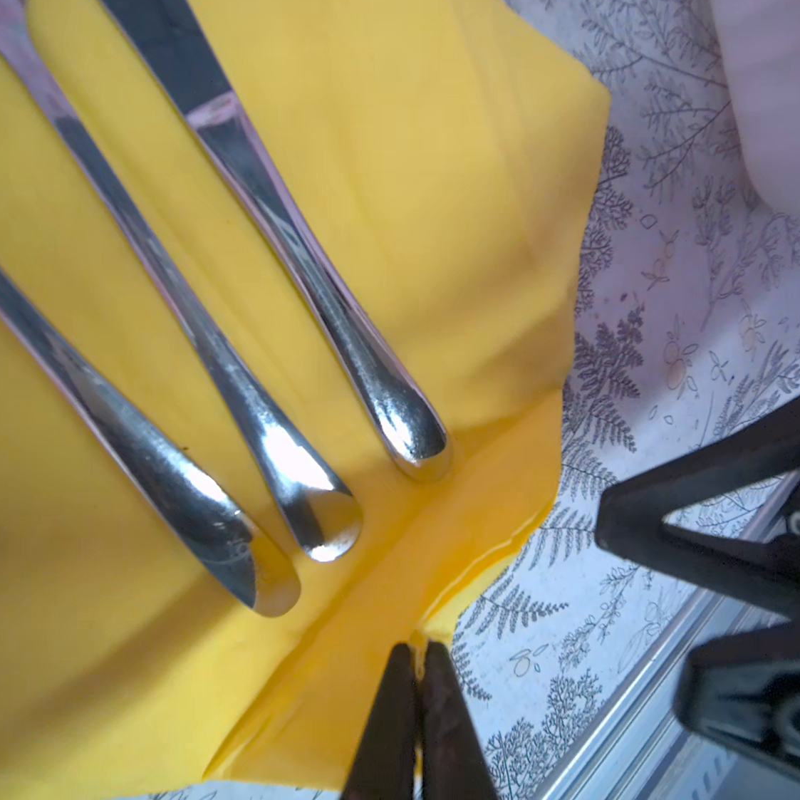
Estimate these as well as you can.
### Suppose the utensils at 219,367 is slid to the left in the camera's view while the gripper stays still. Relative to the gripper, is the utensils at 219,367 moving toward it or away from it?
Away from it

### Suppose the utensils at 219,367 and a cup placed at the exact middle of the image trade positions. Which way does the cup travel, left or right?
Left

